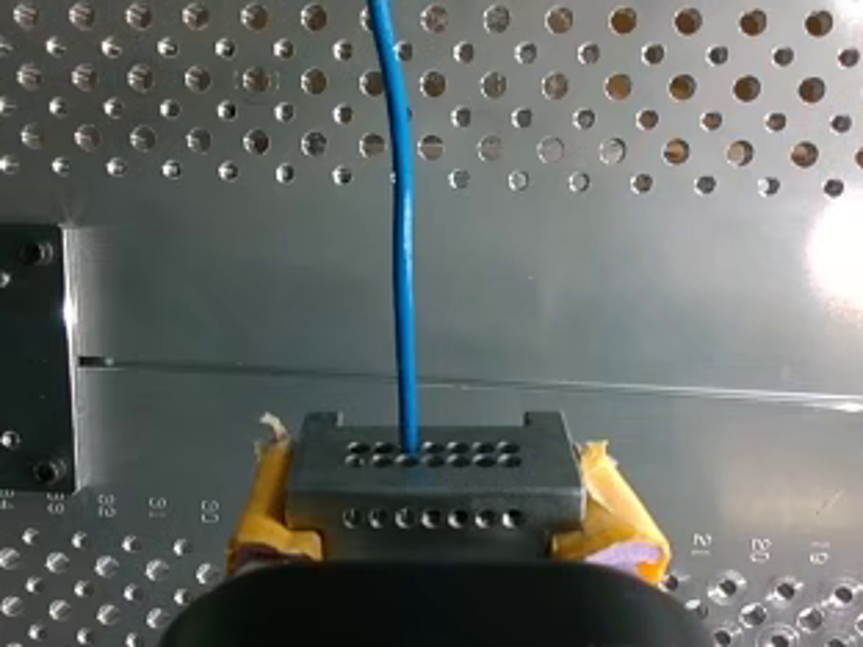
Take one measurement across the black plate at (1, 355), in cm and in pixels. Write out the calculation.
Physical span ≈ 9.8 cm
Opposite edges: (4, 225), (4, 488)
Apparent span = 488 - 225 = 263 px
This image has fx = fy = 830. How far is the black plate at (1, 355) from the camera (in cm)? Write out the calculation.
Depth = focal length * physical span / apparent span = 830 * 9.8 / 263 = 30.9 cm
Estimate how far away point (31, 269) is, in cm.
29.8
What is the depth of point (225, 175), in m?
0.29
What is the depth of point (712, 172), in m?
0.27
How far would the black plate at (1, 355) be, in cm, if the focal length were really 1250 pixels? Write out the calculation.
Depth = focal length * physical span / apparent span = 1250 * 9.8 / 263 = 46.6 cm
